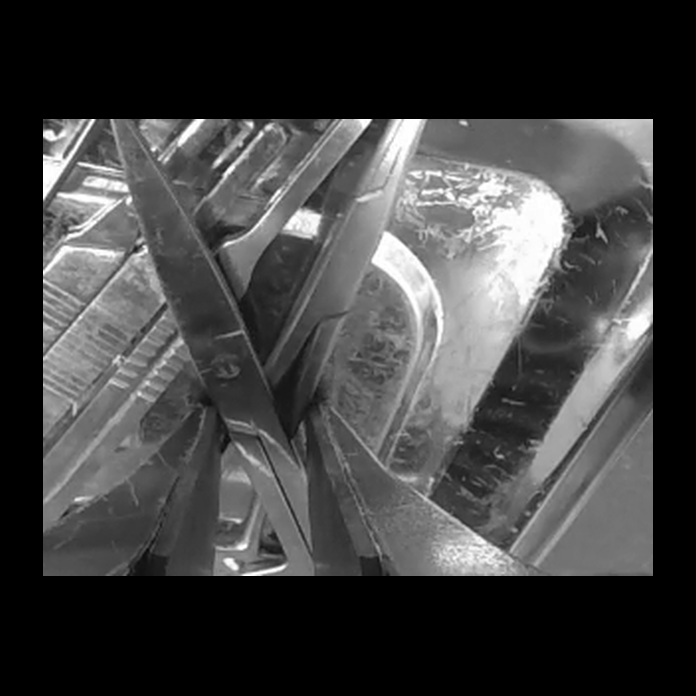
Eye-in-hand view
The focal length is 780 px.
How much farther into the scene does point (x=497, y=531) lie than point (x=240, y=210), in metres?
0.053
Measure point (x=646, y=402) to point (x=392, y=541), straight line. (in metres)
0.080
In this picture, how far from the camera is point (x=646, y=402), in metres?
0.147
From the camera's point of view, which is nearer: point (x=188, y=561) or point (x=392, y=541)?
point (x=392, y=541)
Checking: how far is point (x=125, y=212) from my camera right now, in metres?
0.118
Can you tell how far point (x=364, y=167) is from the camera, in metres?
0.116
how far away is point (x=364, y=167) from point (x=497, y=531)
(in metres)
0.092
